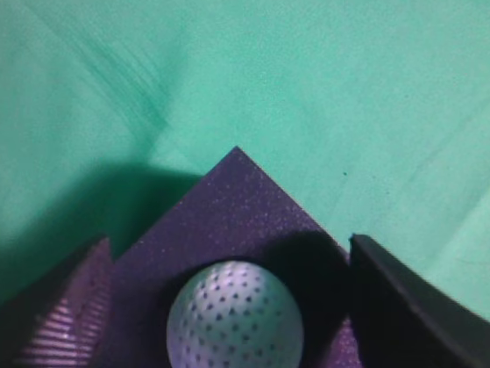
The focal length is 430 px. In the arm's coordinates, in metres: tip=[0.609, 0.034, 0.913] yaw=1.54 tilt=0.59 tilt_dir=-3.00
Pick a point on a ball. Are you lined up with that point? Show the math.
Ball: pixel (236, 315)
Going straight down, the gripper lands at: (232, 228)
Gap right in the picture ~ 0.003 m
Gap up in the picture ~ -0.023 m
Picture right, in the arm's axes = (cos(yaw), sin(yaw)) = (cos(1.54), sin(1.54)) = (0.031, 1.000)
Picture up, in the arm's axes = (-sin(yaw), cos(yaw)) = (-1.000, 0.031)
Move = gap right * picture right + gap up * picture up = 0.003 * (0.031, 1.000) + (-0.023) * (-1.000, 0.031) = (0.023, 0.002) m
Goal = tip + move = (0.609, 0.034) + (0.023, 0.002) = (0.632, 0.036) m
Distance to move = sqrt(0.023**2 + 0.002**2) = 0.023 m
Lined up (within 0.02 m)? 0.023 >= 0.02, so no
